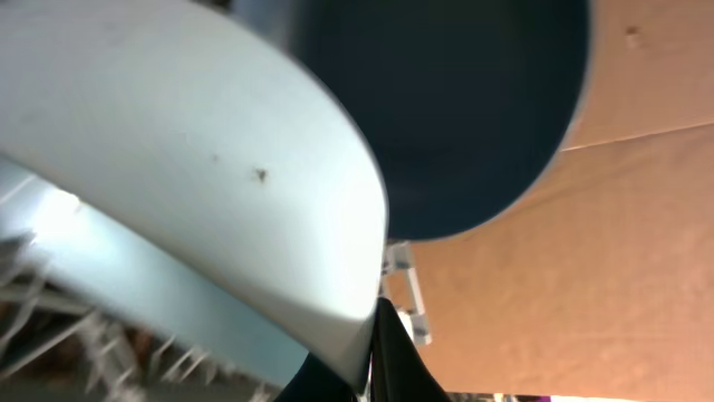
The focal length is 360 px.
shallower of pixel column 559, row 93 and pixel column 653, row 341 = pixel column 559, row 93
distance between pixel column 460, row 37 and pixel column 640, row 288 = 47.4 cm
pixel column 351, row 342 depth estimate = 7.4 cm
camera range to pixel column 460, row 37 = 21.1 cm
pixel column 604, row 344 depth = 53.3 cm
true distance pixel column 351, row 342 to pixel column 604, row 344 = 62.0 cm
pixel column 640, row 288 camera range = 48.2 cm
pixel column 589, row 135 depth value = 43.0 cm
